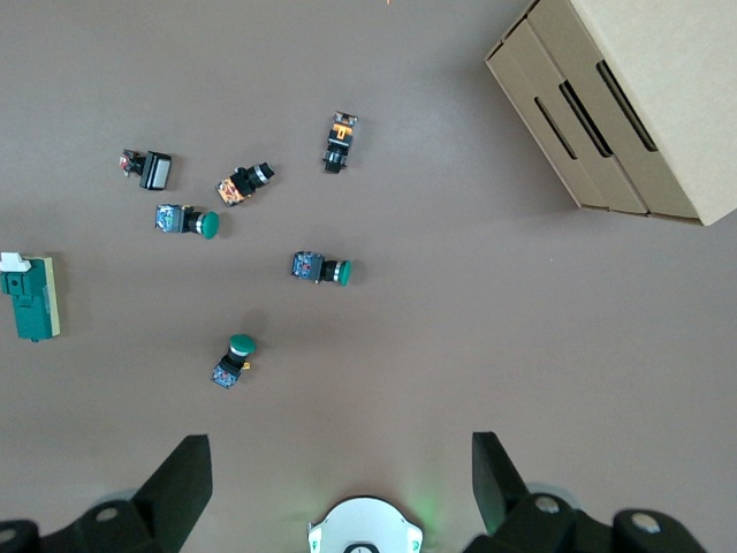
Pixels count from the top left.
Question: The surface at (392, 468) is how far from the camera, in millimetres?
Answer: ~717mm.

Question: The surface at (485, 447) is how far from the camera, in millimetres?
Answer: ~137mm.

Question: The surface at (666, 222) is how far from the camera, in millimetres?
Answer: ~622mm.

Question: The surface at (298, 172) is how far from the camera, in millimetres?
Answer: ~619mm.

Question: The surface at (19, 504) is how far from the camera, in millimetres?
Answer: ~748mm.

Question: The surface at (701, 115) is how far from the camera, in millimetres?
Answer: ~356mm.

